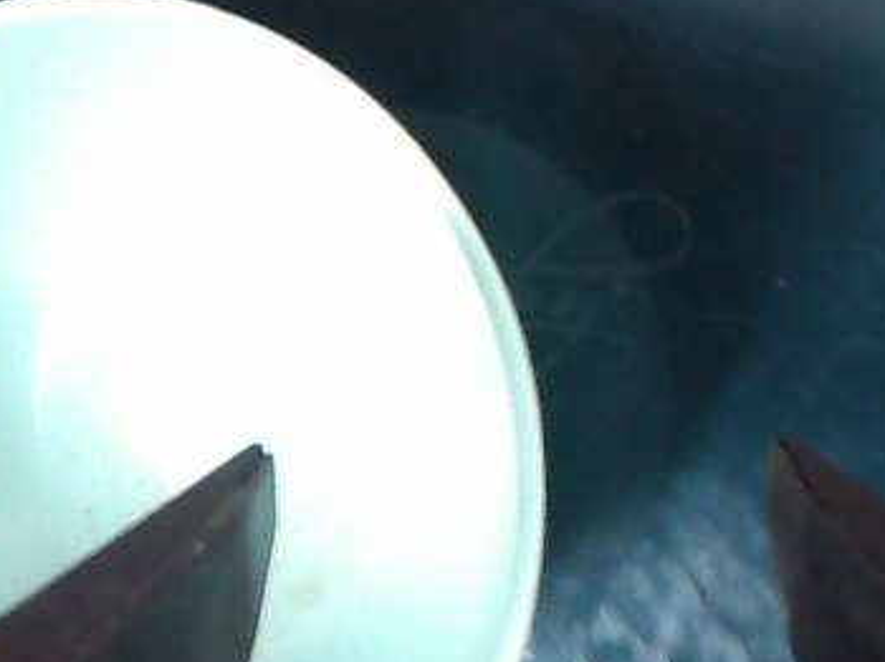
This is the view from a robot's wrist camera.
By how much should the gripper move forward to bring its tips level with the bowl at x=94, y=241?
7 centimeters
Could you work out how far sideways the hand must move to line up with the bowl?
7 centimeters to the left
